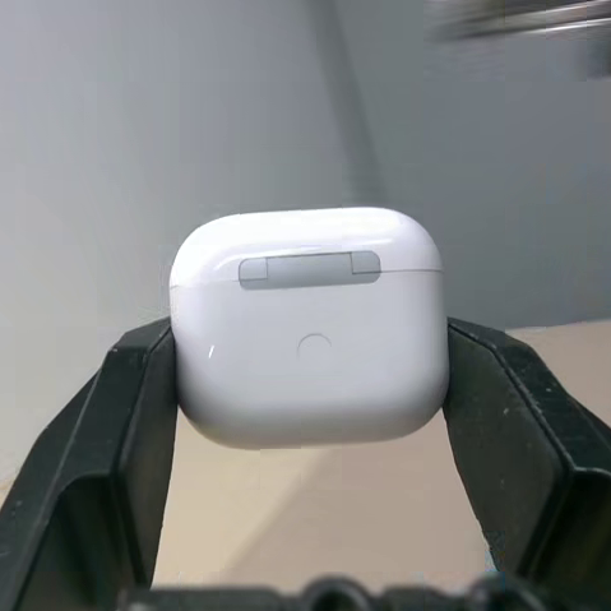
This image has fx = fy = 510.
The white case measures 4.7 cm across.
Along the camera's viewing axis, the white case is 8.6 cm out.
